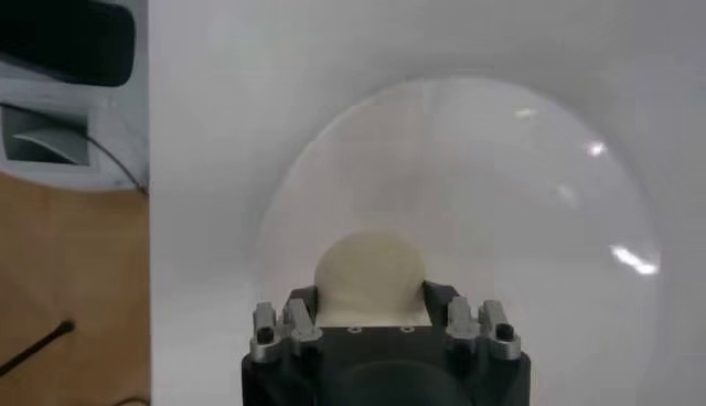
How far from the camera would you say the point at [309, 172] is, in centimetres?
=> around 26 cm
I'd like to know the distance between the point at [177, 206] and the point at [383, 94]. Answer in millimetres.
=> around 175 mm
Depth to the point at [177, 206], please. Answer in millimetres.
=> around 273 mm
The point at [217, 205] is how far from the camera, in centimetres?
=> around 27 cm
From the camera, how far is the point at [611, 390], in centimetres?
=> around 29 cm
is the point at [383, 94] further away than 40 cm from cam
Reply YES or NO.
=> NO
